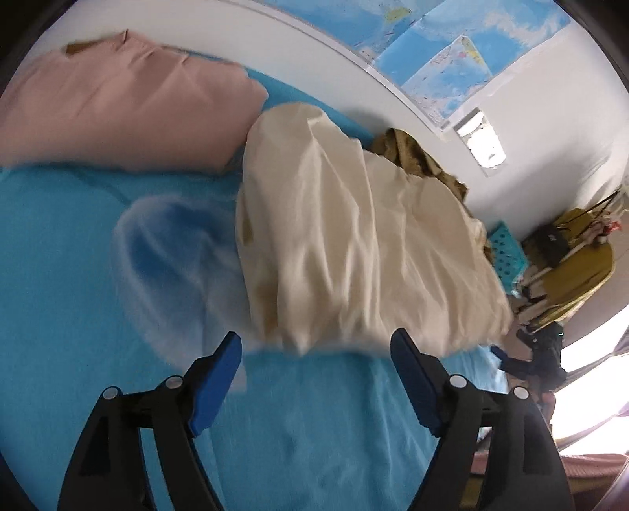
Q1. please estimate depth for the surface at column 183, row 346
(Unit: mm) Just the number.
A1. 118

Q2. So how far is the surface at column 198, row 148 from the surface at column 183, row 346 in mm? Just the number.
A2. 158

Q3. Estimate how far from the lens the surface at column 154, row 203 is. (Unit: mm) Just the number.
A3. 142

